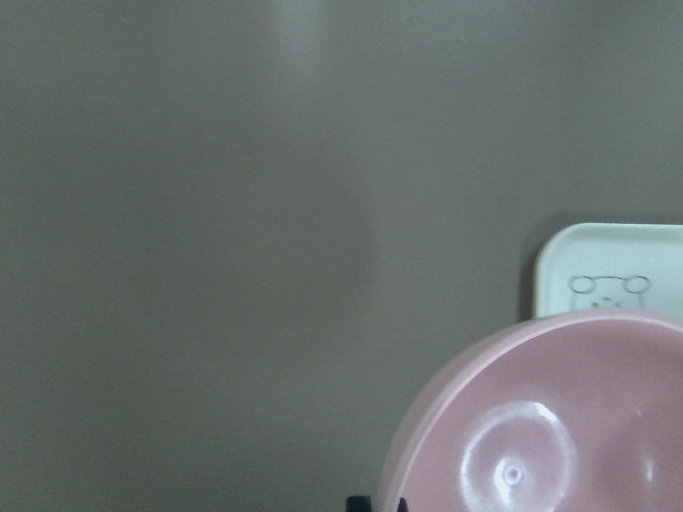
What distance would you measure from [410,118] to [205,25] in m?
0.14

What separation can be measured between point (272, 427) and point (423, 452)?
14.4 centimetres

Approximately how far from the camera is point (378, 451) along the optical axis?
317 millimetres

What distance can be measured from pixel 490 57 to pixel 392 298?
0.18m

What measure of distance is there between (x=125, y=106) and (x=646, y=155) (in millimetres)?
353

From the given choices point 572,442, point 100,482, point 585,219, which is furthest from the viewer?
point 585,219

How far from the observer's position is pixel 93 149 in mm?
302

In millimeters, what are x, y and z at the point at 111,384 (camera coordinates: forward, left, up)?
(298, 139, -76)

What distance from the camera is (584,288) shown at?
33.9cm

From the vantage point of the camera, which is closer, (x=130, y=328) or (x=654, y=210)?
(x=130, y=328)

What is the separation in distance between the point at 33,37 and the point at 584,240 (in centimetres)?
37.6

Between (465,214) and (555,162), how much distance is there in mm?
75

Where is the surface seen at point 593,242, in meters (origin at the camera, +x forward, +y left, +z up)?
(0.341, -0.173, 0.011)

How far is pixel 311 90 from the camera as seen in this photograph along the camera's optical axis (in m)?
0.32

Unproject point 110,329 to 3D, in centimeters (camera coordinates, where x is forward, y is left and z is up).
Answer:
(30.0, 14.0, -4.2)

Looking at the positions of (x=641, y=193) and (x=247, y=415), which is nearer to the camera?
(x=247, y=415)

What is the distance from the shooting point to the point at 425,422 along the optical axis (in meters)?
0.17

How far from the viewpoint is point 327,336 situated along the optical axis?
0.32 meters

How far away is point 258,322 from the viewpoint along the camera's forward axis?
311 mm

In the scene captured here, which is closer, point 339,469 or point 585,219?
point 339,469

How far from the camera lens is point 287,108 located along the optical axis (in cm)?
31.9

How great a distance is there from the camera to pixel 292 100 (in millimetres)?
319

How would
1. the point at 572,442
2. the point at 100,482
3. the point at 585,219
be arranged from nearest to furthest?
the point at 572,442
the point at 100,482
the point at 585,219
